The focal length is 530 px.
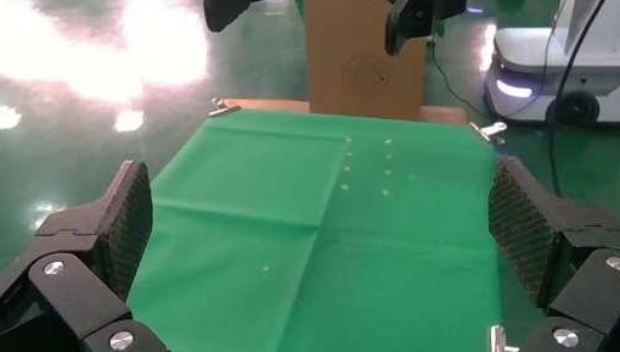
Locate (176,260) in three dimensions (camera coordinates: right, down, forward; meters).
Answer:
(-0.205, 0.129, 0.812)

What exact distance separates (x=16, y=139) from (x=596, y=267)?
9.587ft

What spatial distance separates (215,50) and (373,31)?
183.5 cm

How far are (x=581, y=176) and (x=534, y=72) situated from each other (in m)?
0.55

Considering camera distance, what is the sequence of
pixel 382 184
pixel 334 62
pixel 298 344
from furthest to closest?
1. pixel 334 62
2. pixel 382 184
3. pixel 298 344

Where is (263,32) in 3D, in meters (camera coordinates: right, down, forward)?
(-0.333, -1.014, 3.680)

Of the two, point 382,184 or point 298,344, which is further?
point 382,184

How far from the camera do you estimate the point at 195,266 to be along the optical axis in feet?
2.63

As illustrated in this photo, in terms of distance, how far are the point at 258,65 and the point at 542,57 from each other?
1.61 metres

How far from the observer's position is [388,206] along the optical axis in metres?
0.91

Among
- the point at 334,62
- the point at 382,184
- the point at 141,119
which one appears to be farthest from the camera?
the point at 141,119

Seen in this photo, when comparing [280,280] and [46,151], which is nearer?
[280,280]

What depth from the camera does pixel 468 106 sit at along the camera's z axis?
2718mm

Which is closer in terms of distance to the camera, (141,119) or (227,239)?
(227,239)

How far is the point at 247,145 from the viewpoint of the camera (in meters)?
1.08

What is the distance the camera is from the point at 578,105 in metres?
2.42

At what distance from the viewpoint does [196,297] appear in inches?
29.36

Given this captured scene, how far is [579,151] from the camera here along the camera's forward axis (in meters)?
2.30

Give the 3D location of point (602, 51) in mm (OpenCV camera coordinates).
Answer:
(1287, -549, 2355)

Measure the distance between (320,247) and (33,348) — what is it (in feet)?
2.40

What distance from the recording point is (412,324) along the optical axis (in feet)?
2.32

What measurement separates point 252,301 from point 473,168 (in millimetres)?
506

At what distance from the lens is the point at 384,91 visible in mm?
1985
